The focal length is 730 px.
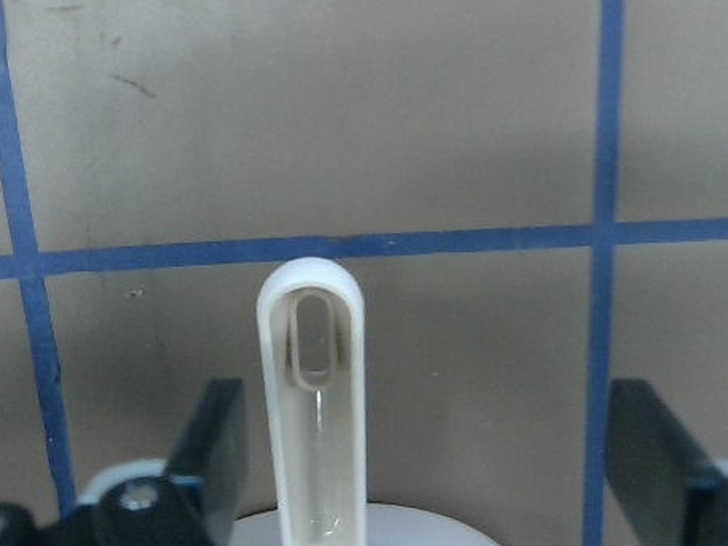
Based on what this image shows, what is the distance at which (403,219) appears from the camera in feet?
0.97

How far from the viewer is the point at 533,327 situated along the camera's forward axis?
30.7 cm

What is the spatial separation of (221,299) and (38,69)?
0.11 meters

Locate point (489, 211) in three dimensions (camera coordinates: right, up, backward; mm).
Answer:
(51, 25, -296)

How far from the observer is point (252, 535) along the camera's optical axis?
0.31m

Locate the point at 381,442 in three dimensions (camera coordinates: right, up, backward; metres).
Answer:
(0.008, -0.072, -0.318)

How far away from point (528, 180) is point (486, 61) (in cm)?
5.0

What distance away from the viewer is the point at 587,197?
0.971 feet

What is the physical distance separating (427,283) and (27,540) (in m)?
0.22

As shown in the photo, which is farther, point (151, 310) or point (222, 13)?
point (151, 310)

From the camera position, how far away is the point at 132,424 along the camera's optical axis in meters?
0.31

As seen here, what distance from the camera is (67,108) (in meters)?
0.28

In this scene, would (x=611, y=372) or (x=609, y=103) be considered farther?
(x=611, y=372)

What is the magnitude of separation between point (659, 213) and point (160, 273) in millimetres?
204

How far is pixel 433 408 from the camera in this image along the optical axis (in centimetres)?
31.4

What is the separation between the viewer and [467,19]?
28.0 centimetres

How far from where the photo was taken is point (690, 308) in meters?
0.31

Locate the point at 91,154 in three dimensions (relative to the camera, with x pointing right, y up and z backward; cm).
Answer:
(-10.7, 4.6, -28.6)

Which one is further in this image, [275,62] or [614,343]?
[614,343]

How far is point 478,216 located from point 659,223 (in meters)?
0.07

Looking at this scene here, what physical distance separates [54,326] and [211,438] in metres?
0.20
